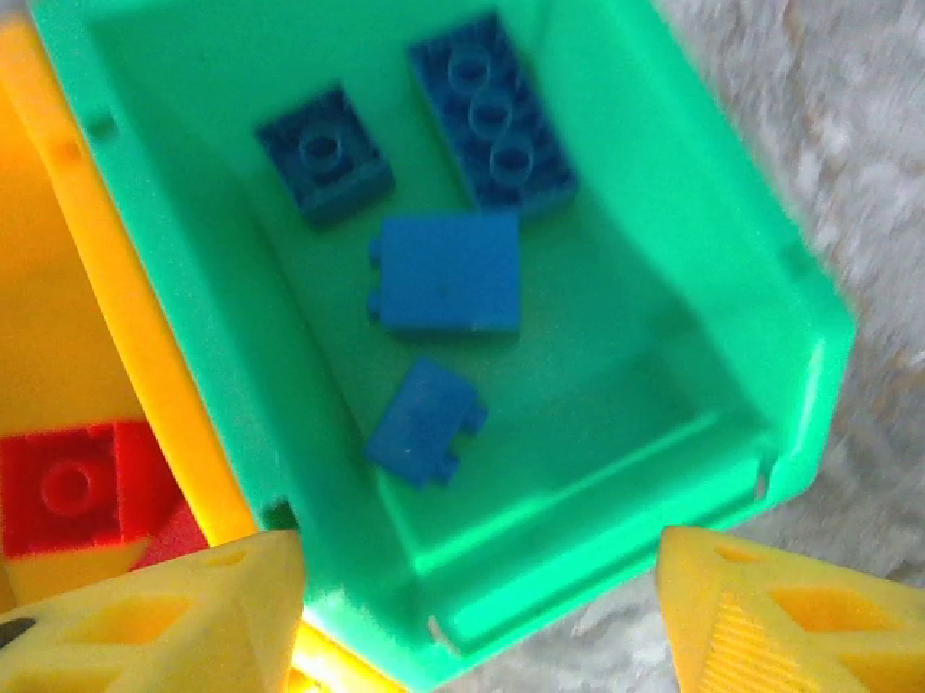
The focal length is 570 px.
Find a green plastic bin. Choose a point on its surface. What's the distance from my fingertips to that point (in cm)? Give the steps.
Where the fingertips would meet: pixel (477, 560), depth ≈ 9.3 cm
Green plastic bin: pixel (723, 289), depth ≈ 13.0 cm
Ahead = object depth − fingertip depth = 13.0 − 9.3 = 3.7 cm
Right of the fingertips ≈ 5.7 cm
Down from the fingertips ≈ -4.8 cm
Total distance = √(ahead² + right² + down²) = √(3.7² + 5.7² + (-4.8)²) = 8.3 cm
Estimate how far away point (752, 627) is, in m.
0.063
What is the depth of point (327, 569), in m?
0.105
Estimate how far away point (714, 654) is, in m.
0.072
